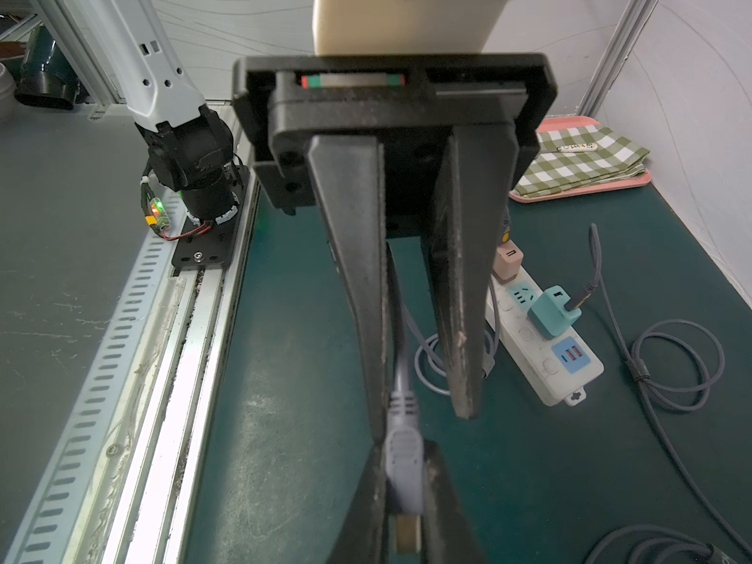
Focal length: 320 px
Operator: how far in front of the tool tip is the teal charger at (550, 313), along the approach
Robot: 256 mm
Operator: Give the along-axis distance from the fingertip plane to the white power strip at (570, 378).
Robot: 220 mm
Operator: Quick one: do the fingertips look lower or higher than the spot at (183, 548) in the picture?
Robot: higher
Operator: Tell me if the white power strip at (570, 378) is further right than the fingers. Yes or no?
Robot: yes
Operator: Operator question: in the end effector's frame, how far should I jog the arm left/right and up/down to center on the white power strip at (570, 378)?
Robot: 191 mm to the right, 169 mm down
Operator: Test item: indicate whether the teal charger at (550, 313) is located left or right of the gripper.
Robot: right
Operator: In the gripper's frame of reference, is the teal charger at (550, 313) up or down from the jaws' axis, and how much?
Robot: 111 mm down
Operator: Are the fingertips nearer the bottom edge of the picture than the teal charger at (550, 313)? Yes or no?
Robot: yes
